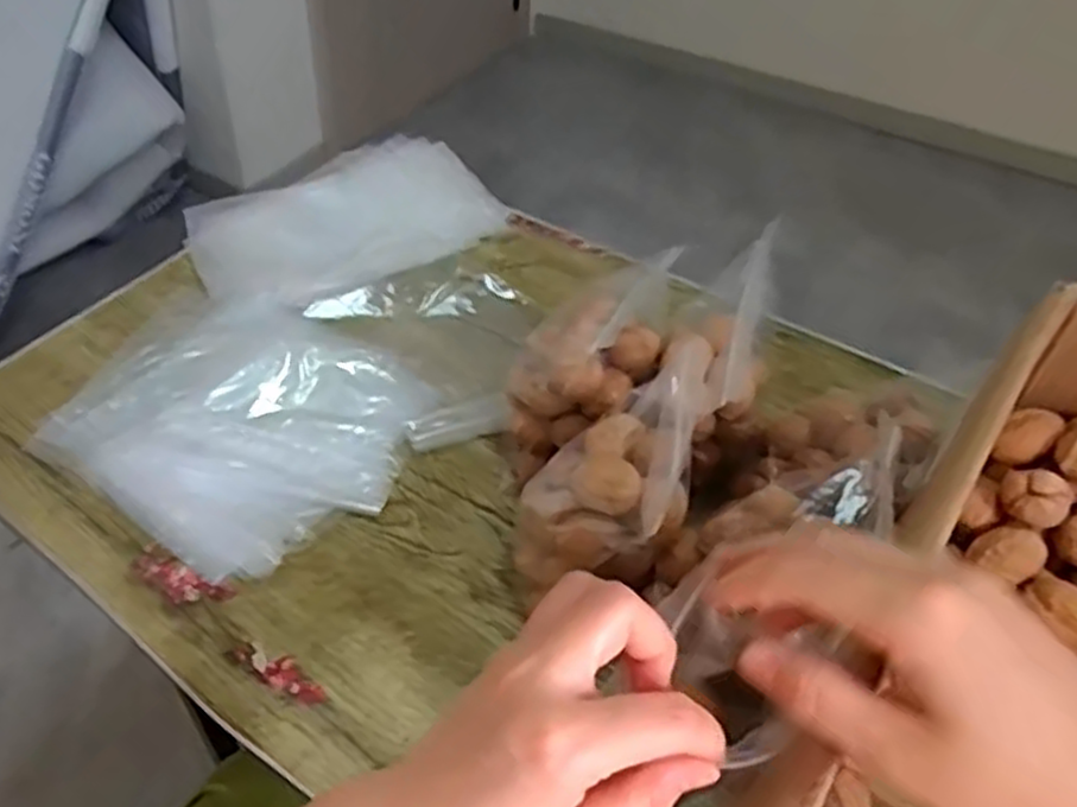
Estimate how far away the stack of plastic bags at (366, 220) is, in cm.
83.6
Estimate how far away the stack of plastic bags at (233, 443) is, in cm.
68.4
